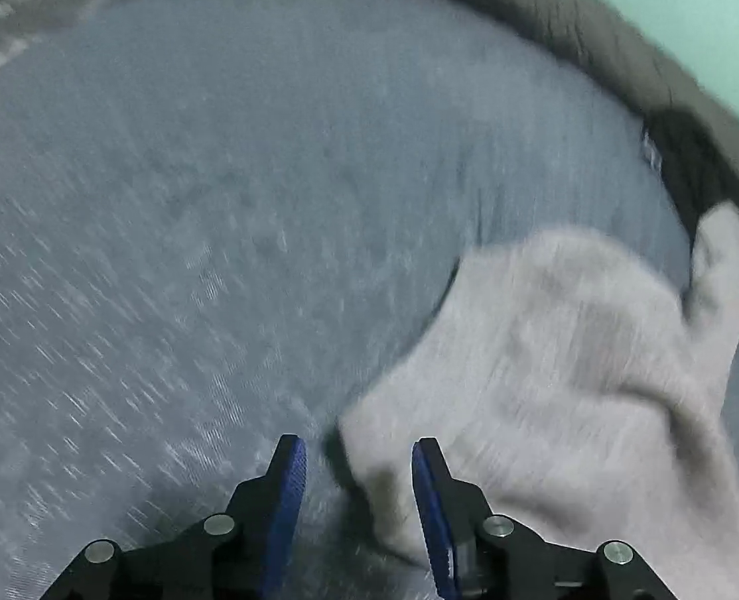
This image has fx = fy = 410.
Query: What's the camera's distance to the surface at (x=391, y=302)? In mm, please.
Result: 250 mm
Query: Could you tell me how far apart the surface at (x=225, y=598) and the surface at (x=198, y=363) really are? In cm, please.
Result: 14.3 cm
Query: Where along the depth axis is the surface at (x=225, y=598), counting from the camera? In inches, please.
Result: 2.4 in
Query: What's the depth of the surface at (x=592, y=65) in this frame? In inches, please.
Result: 26.9 in
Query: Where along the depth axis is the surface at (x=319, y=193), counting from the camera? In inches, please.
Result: 11.0 in
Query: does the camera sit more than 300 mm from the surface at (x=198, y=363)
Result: nope
